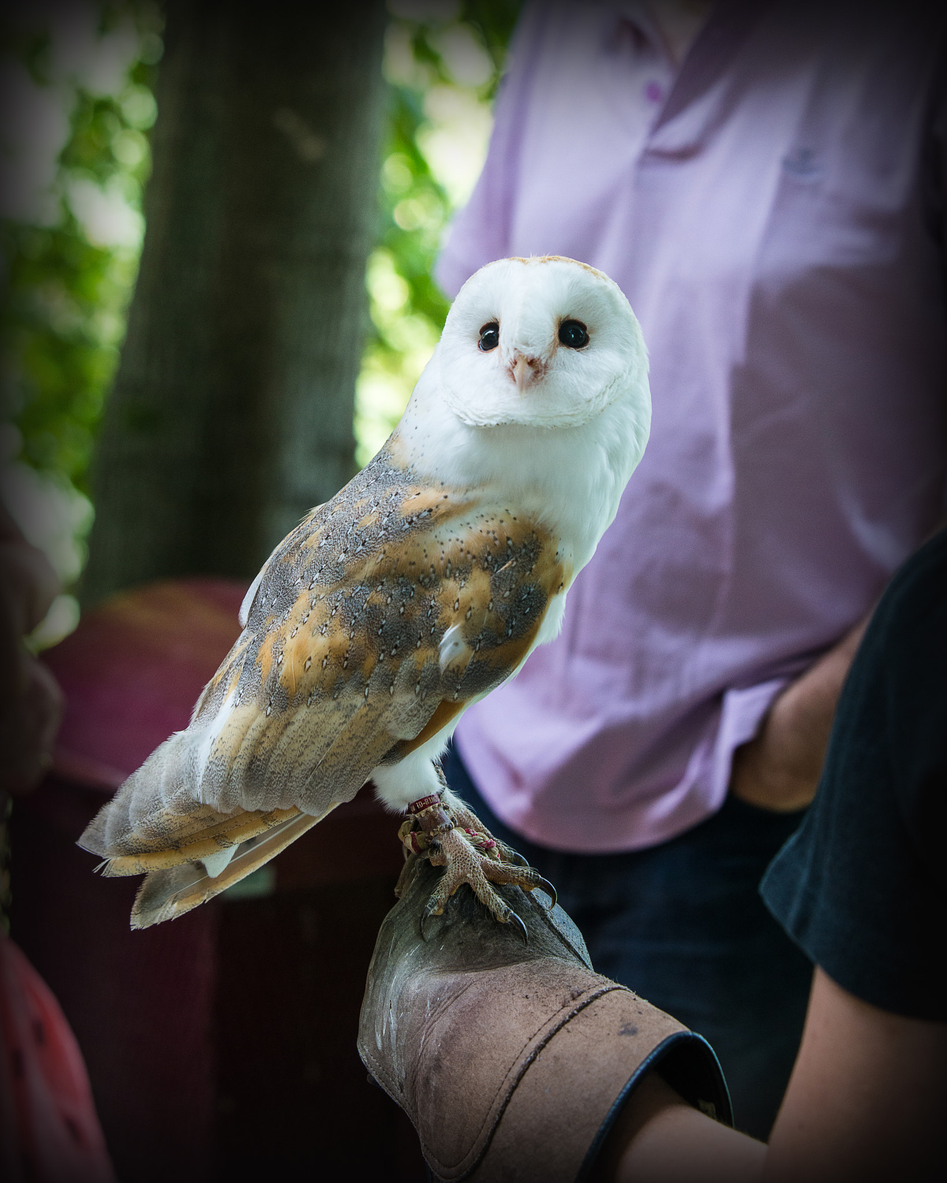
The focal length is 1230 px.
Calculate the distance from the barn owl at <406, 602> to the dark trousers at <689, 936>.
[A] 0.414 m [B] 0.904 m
[A] 0.414 m
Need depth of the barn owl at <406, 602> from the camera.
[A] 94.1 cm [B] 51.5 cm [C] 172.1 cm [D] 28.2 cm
[B] 51.5 cm
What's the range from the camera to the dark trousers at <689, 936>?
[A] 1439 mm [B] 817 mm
[B] 817 mm
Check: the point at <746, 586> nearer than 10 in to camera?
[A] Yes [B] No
[B] No
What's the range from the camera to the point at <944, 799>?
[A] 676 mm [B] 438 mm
[B] 438 mm
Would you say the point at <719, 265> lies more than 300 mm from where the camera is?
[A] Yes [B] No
[A] Yes
